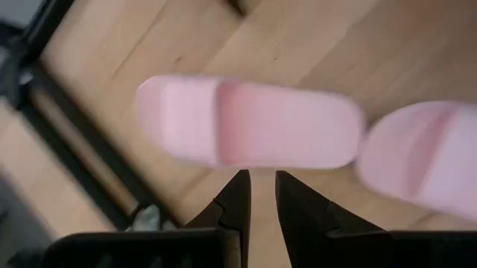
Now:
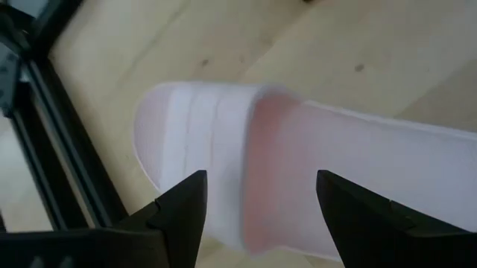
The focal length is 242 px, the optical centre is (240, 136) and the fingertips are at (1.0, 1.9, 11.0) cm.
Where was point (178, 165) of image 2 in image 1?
[176, 134]
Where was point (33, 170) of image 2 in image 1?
[51, 149]
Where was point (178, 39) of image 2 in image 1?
[157, 43]
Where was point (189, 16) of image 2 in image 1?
[164, 26]
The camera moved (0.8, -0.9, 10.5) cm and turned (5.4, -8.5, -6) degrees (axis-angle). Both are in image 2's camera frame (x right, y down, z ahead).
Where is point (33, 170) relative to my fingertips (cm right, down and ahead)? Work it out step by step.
Same point in image 1: (51, 149)
Lens distortion: small
Without the rotation = (51, 149) rotated by (-5.4, 8.5, 6) degrees = (101, 153)
Shift in x = 101 - 33 = 68 px
Pixels from centre = 101 - 240 = -139 px
Depth = (focal length · move right - pixels from centre · move ahead) / shift = (242 · 0.8 - (-139) · 10.5) / 68 = (193.6 - (-1459.5)) / 68 = 1653.1 / 68 = 24.3 cm
Right of the camera ≈ -21.1 cm
Down from the camera ≈ 3.5 cm
Offset = (right, down, depth) - fingertips = (-21.1, 3.5, 24.3) - (1.0, 1.9, 11.0) = (-22.1, 1.6, 13.3) cm
Between the fingers? no
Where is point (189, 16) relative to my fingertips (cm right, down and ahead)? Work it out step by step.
Same point in image 1: (164, 26)
Lens distortion: small
Without the rotation = (164, 26) rotated by (-5.4, 8.5, 6) degrees = (214, 50)
Shift in y = 50 - 16 = 34 px
Pixels from centre = 50 - 136 = -86 px
Depth = (focal length · move down - pixels from centre · move ahead) / shift = (242 · (-0.9) - (-86) · 10.5) / 34 = (-217.8 - (-903)) / 34 = 685.2 / 34 = 20.2 cm
Right of the camera = (x - centre x) · depth / focal length = (189 - 240) · 20.2 / 242 = -4.3 cm
Down from the camera = (y - centre y) · depth / focal length = (16 - 136) · 20.2 / 242 = -10.0 cm
Offset = (right, down, depth) - fingertips = (-4.3, -10.0, 20.2) - (1.0, 1.9, 11.0) = (-5.3, -11.9, 9.2) cm
Between the fingers? no
